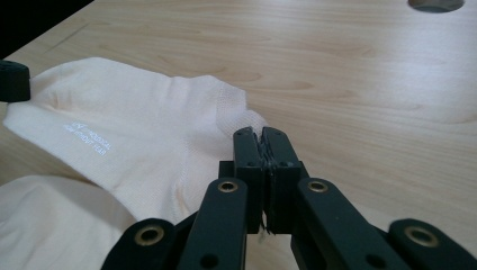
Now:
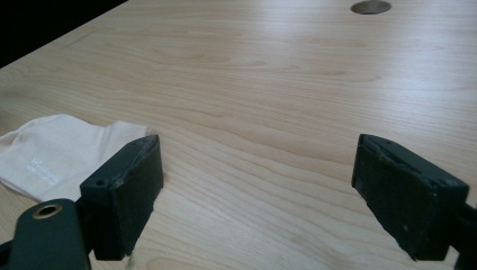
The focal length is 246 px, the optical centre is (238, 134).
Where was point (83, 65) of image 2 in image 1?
hidden
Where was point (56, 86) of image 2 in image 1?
hidden
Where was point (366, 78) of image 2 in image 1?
[458, 117]
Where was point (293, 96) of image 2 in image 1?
[359, 143]
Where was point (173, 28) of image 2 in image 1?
[181, 26]
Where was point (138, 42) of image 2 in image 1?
[140, 44]
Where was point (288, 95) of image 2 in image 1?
[352, 140]
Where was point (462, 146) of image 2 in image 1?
out of view
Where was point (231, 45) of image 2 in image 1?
[259, 55]
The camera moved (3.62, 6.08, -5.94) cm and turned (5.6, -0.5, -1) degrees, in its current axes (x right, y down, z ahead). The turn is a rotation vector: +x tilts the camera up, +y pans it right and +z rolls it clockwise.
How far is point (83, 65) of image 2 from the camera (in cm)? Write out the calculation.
Match in image 1: hidden, so can't triangulate
Estimated depth ≈ 37.7 cm
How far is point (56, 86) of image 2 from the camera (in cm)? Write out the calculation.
Match in image 1: hidden, so can't triangulate
Estimated depth ≈ 34.5 cm
